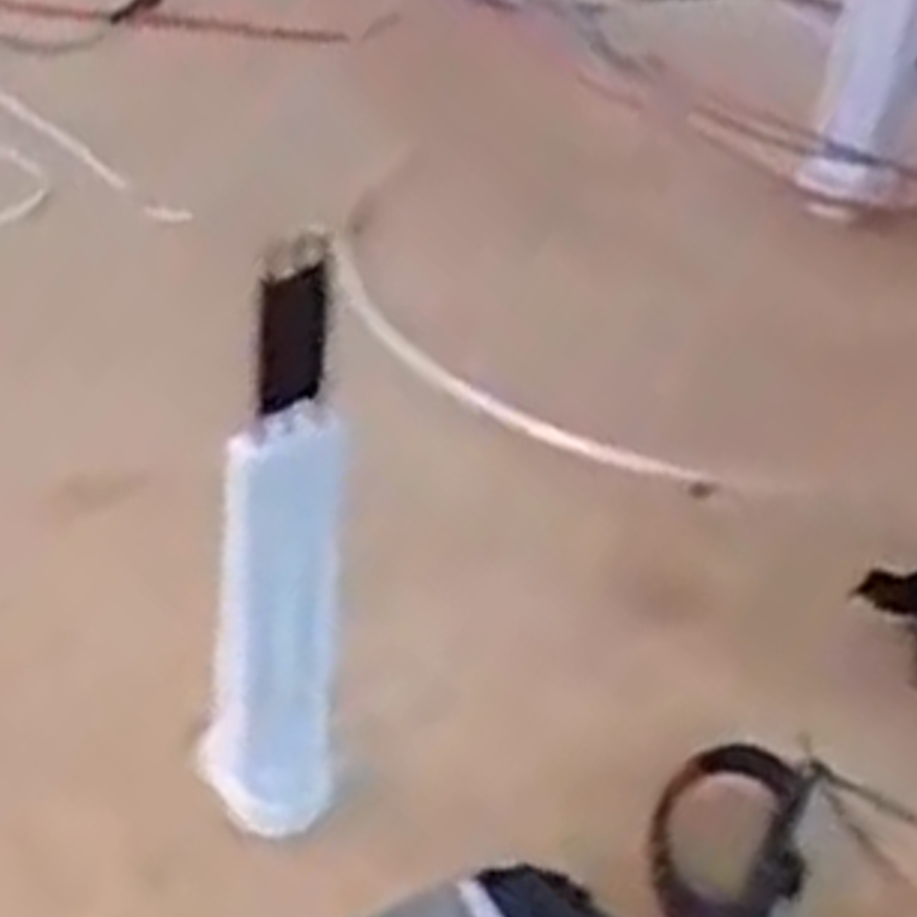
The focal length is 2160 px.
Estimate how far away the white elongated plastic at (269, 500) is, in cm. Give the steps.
Edge pixels: (281, 243), (265, 838)
Actual span ≈ 11.5 cm
Apparent span = √((281 - 265)² + (838 - 243)²) = 595 px
Depth = focal length · actual span / apparent span = 2160 · 11.5 / 595 = 41.7 cm
